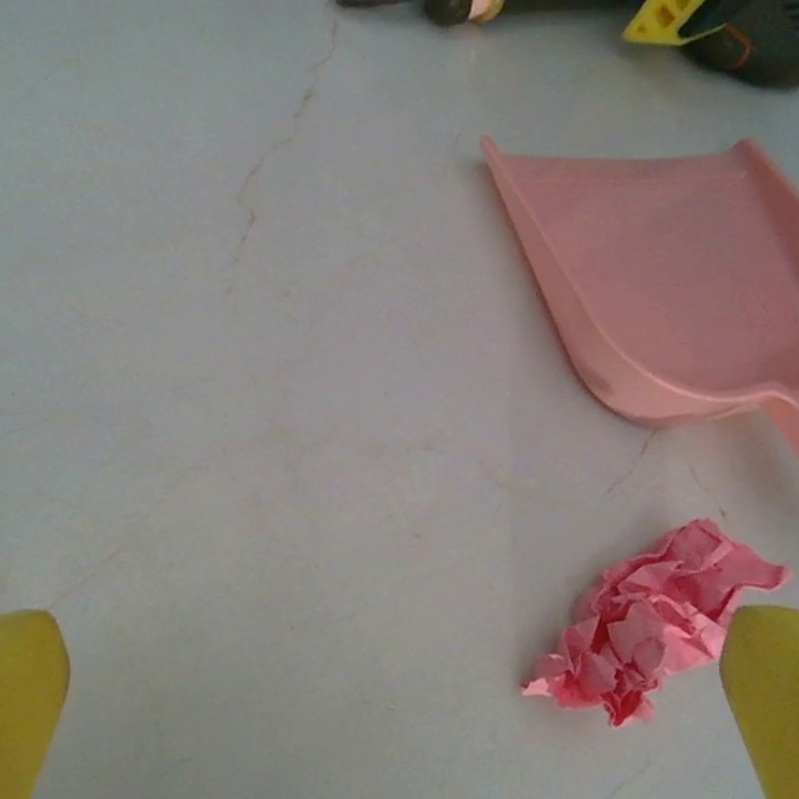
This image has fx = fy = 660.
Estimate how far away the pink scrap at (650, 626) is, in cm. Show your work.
Actual size ≈ 3.6 cm
Edges: (601, 582), (695, 666)
Apparent size = sqrt((695 - 601)^2 + (666 - 582)^2) = 126 px
Distance from the camera = focal length * actual size / apparent size = 660 * 3.6 / 126 = 18.9 cm
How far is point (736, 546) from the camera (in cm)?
19.7
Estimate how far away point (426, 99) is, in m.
0.27
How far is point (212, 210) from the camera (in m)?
0.22
